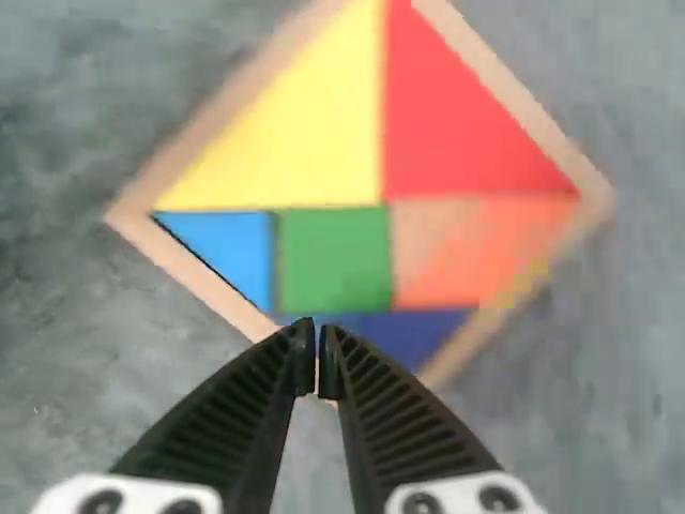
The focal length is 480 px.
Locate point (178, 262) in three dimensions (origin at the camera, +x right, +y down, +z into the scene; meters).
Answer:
(-0.056, 0.002, 0.154)

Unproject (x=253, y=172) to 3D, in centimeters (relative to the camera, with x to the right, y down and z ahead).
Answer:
(-3.1, -2.6, 14.9)

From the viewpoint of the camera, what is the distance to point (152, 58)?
0.486 feet

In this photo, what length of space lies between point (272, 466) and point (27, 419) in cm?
10.9

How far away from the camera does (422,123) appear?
154mm

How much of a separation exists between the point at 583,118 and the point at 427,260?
7.6cm

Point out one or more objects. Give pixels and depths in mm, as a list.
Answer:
- red triangle (450, 129): 156 mm

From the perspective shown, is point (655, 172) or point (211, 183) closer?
point (211, 183)

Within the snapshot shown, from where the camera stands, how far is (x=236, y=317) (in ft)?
0.525

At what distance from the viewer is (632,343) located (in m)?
0.186

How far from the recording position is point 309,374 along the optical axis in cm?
11.5

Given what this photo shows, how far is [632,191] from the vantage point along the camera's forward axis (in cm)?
17.8

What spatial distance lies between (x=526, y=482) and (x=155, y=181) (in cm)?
17.2

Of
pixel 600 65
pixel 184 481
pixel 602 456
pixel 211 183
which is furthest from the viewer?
pixel 602 456

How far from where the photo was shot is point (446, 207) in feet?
0.527

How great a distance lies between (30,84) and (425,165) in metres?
0.122

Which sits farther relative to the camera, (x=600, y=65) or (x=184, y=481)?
(x=600, y=65)

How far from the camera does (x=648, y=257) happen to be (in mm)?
182
